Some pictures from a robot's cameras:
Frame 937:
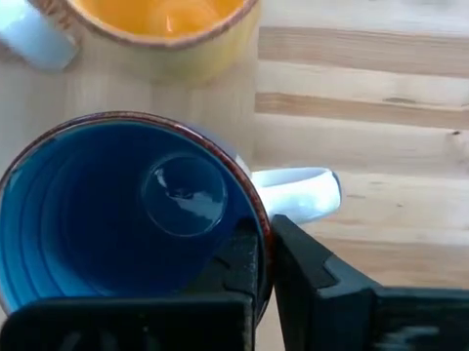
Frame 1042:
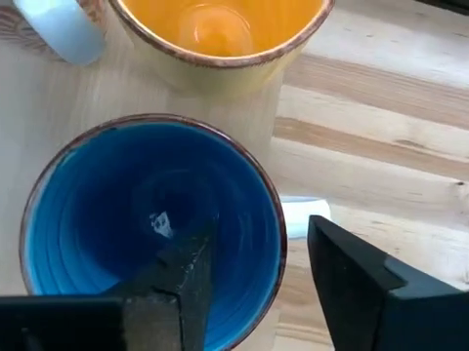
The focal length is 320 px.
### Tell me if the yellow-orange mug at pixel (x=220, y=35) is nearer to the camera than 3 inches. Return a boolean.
False

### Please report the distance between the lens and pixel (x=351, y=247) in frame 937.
Roughly 10.8 inches from the viewpoint.

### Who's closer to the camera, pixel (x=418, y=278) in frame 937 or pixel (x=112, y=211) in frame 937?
Pixel (x=112, y=211) in frame 937 is closest.

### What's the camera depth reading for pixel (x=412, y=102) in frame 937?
Close to 10.7 inches.

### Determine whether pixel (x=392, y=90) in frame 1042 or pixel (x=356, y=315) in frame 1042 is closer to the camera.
Looks like pixel (x=356, y=315) in frame 1042.

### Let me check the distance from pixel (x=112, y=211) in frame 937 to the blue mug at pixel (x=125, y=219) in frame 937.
About 0.3 inches apart.

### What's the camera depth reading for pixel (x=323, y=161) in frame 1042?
Close to 10.4 inches.

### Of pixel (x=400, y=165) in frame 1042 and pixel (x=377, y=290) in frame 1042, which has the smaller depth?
Closer: pixel (x=377, y=290) in frame 1042

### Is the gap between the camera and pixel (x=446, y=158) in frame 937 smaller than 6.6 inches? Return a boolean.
False

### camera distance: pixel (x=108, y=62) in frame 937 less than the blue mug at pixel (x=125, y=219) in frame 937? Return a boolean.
False

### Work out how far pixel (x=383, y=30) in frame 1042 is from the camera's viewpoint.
Depth: 10.6 inches.

